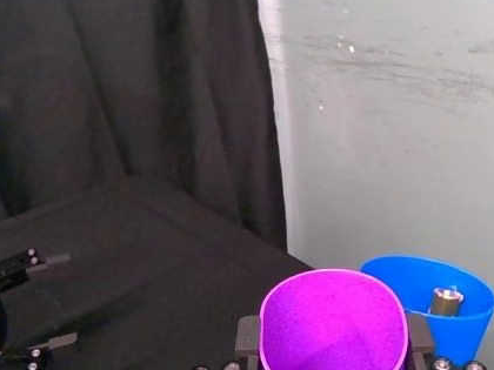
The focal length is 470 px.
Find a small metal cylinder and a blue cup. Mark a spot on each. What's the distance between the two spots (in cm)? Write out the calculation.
Small metal cylinder: pixel (446, 300), depth ≈ 28.5 cm
Blue cup: pixel (412, 276), depth ≈ 31.5 cm
Difference in the image plane ≈ 1.6 cm
Depth difference = 31.5 − 28.5 = 3.0 cm
Straight-line distance = √(difference in the image plane² + depth difference²) = √(1.6² + 3.0²) = 3.4 cm
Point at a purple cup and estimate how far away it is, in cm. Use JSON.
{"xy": [334, 334], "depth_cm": 17.6}
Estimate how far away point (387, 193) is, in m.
0.81
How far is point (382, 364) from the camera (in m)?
0.17
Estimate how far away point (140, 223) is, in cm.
67.3
